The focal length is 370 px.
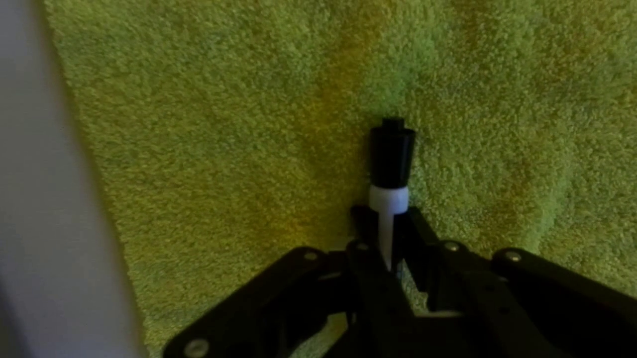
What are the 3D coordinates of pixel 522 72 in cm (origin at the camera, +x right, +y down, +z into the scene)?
(8.1, -4.4, 14.7)

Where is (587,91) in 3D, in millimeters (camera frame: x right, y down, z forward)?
(108, -36, 147)

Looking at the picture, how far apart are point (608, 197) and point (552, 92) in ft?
0.184

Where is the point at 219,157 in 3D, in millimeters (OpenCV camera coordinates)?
(-46, -11, 168)

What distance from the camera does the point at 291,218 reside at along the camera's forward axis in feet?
0.571

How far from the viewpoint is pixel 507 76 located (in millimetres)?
147

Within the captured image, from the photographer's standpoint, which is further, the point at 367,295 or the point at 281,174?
the point at 281,174

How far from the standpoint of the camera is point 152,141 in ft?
0.554

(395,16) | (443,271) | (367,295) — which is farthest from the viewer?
(395,16)

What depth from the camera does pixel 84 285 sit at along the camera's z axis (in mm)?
200

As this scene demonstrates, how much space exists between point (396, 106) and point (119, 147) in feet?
0.421

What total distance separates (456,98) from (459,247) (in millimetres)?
63

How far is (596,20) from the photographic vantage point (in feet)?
0.457

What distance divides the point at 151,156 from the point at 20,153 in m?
0.067

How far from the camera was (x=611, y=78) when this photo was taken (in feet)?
0.478

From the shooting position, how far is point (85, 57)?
16.1cm

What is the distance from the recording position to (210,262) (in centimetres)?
18.6

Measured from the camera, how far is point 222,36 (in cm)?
15.2

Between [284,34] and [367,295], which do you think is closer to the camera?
[367,295]

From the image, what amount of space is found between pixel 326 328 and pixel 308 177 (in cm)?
8.5

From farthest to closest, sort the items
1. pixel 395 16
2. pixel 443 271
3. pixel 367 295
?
pixel 395 16, pixel 443 271, pixel 367 295

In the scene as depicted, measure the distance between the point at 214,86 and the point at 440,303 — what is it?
0.410 ft
